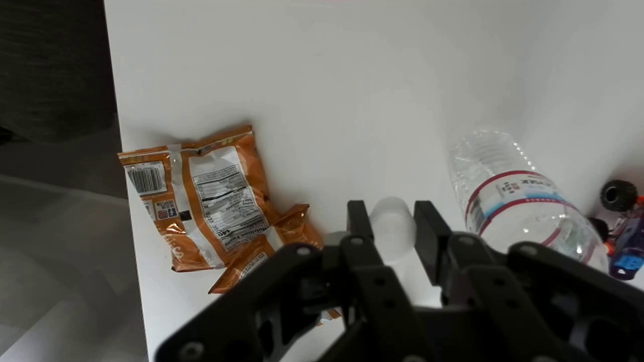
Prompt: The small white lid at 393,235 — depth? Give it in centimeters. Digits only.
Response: 16.6

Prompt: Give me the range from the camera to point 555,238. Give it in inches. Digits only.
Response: 7.5

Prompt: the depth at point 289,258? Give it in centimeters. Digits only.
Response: 11.5

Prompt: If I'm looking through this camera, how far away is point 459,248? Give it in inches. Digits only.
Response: 4.8

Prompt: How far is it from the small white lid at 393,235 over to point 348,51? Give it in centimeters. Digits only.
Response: 19.3

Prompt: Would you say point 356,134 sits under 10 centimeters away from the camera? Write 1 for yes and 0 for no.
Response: 0

